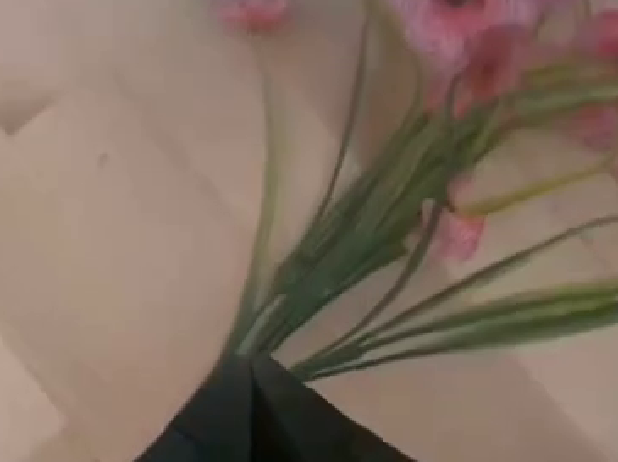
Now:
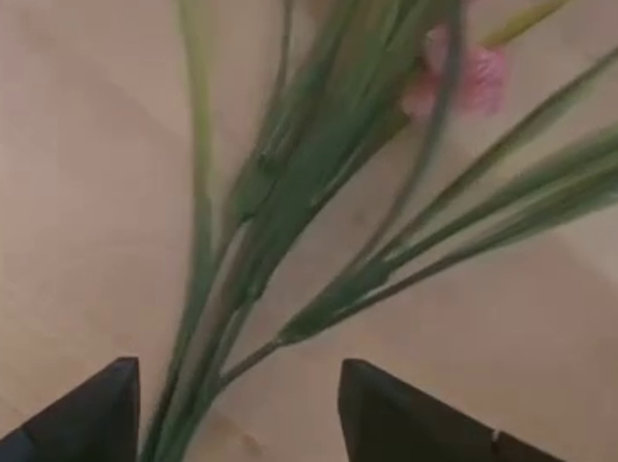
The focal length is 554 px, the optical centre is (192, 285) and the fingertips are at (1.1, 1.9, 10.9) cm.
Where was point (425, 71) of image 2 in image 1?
[420, 223]
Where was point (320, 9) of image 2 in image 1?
[366, 159]
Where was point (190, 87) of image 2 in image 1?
[263, 195]
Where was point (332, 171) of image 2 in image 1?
[346, 275]
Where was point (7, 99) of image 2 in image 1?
[141, 181]
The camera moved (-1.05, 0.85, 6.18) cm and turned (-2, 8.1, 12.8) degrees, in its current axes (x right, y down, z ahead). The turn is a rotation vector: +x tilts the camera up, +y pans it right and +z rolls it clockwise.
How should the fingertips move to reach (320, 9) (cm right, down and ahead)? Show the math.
Same point in image 1: (366, 159)
Lens distortion: small
Corrected for the turn = (366, 159) rotated by (2, -8.1, -12.8) degrees = (252, 116)
Parallax in y = 116 - 9 = 107 px
Pixels from centre = 116 - 285 = -169 px
Depth = (focal length · move down - pixels from centre · move ahead) / parallax = (554 · 0.85 - (-169) · 6.18) / 107 = (470.9 - (-1044.42)) / 107 = 1515.32 / 107 = 14.2 cm
Right of the camera = (x - centre x) · depth / focal length = (320 - 192) · 14.2 / 554 = 3.3 cm
Down from the camera = (y - centre y) · depth / focal length = (9 - 285) · 14.2 / 554 = -7.1 cm
From the fingertips = (right, down, depth) - fingertips = (3.3, -7.1, 14.2) - (1.1, 1.9, 10.9) = (2.2, -9.0, 3.3) cm
Between the fingers? no
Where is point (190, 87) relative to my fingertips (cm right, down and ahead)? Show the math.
Same point in image 1: (263, 195)
Lens distortion: small
Corrected for the turn = (263, 195) rotated by (2, -8.1, -12.8) degrees = (161, 171)
Parallax in y = 171 - 87 = 84 px
Pixels from centre = 171 - 285 = -114 px
Depth = (focal length · move down - pixels from centre · move ahead) / parallax = (554 · 0.85 - (-114) · 6.18) / 84 = (470.9 - (-704.52)) / 84 = 1175.42 / 84 = 14.0 cm
Right of the camera = (x - centre x) · depth / focal length = (190 - 192) · 14.0 / 554 = -0.1 cm
Down from the camera = (y - centre y) · depth / focal length = (87 - 285) · 14.0 / 554 = -5.0 cm
From the fingertips = (right, down, depth) - fingertips = (-0.1, -5.0, 14.0) - (1.1, 1.9, 10.9) = (-1.2, -6.9, 3.1) cm
Between the fingers? no
